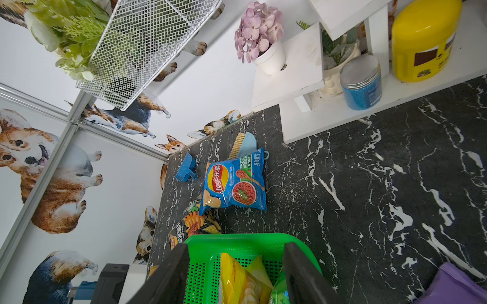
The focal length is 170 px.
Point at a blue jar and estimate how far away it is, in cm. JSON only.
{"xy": [361, 71], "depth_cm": 32.0}
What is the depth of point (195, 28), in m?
0.295
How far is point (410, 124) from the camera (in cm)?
32.5
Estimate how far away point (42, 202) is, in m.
0.590
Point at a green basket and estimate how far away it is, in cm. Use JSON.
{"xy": [244, 246], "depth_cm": 39.0}
